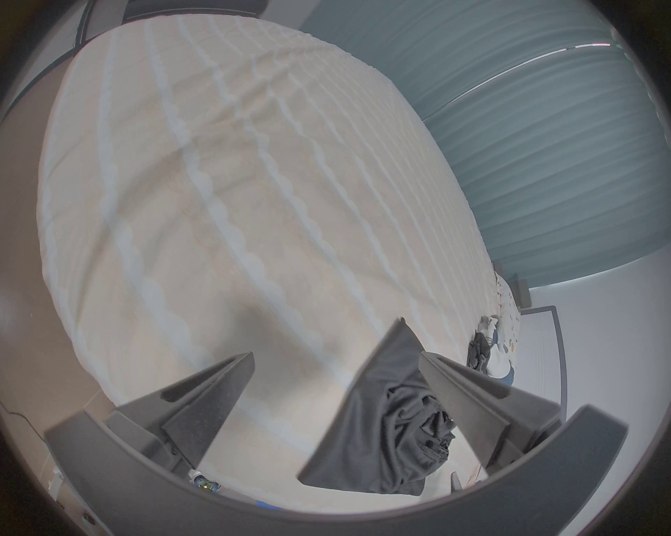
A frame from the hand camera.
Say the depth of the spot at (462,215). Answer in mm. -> 699 millimetres or so.
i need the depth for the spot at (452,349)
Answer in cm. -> I'd say 35.0 centimetres.
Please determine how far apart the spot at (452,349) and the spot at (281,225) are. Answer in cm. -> Approximately 43.4 centimetres.
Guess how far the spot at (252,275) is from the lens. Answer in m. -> 0.142 metres.
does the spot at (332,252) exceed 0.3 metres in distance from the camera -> no
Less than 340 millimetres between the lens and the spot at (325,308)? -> yes
